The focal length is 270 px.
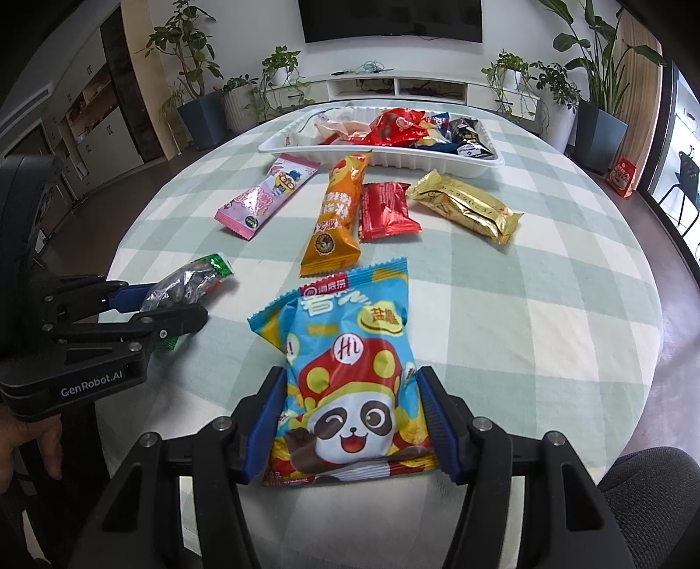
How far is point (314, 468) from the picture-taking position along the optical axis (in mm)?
81

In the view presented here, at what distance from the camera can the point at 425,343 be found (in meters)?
0.136

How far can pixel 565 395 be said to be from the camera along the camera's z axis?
0.342 feet

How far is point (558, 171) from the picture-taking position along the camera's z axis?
0.830 ft

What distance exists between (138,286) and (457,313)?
0.208 metres

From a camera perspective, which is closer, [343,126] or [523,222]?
[523,222]

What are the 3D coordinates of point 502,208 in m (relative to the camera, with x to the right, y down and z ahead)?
(0.121, -0.075, 0.180)

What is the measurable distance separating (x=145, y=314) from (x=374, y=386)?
5.07 inches

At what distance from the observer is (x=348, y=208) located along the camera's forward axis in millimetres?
171

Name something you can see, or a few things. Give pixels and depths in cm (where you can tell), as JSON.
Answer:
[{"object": "nut packet", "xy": [188, 279], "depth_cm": 15.0}, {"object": "dark chair", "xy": [656, 490]}]

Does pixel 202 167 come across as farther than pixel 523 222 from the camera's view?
Yes

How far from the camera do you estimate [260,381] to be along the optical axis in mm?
132

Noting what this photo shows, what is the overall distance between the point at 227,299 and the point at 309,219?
93 mm

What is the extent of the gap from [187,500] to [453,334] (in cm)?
17.0

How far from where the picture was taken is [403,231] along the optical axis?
7.00 inches

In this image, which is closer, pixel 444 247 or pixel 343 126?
pixel 444 247

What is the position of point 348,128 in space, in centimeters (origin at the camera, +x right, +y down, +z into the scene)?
(-0.3, -21.7, 28.4)

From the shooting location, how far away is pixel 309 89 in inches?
58.49
